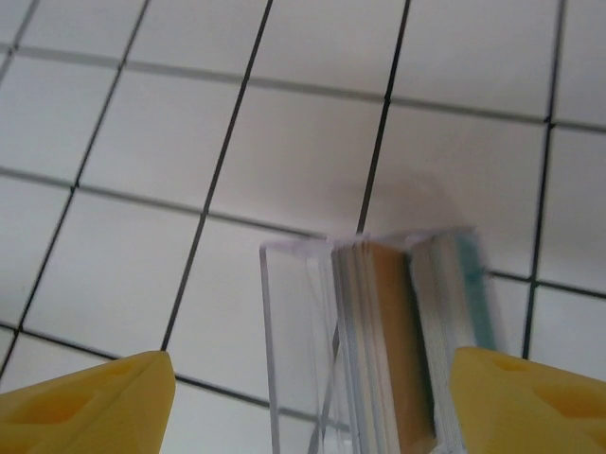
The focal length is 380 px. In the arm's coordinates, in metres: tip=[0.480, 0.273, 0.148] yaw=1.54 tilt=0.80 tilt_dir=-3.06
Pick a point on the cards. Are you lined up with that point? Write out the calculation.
Cards: pixel (388, 322)
Where the gripper would land if lowered straight down: (337, 363)
Offset right in the picture ≈ 0.026 m
Offset up in the picture ≈ 0.016 m
Picture right, in the arm's axes = (cos(yaw), sin(yaw)) = (cos(1.54), sin(1.54)) = (0.031, 1.000)
Picture up, in the arm's axes = (-sin(yaw), cos(yaw)) = (-1.000, 0.031)
Move = offset right × picture right + offset up × picture up = 0.026 × (0.031, 1.000) + 0.016 × (-1.000, 0.031) = (-0.015, 0.026) m
Goal = tip + move = (0.480, 0.273) + (-0.015, 0.026) = (0.465, 0.299) m
Distance to move = √((-0.015)² + 0.026²) = 0.030 m
Lined up (within 0.02 m)? 0.030 ≥ 0.02, so no
